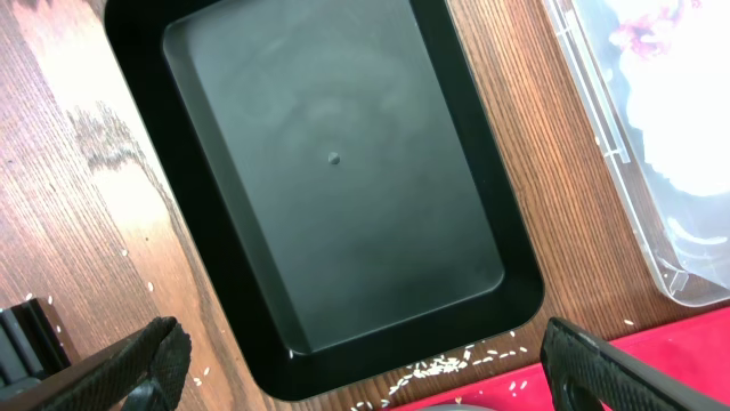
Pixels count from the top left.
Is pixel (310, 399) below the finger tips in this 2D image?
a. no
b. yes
b.
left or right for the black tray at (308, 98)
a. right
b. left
b.
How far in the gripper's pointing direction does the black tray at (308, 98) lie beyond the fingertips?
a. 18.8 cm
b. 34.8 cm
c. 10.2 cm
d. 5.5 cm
a.
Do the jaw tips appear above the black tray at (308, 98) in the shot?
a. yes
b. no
b.
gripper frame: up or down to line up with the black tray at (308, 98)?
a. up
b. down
a.
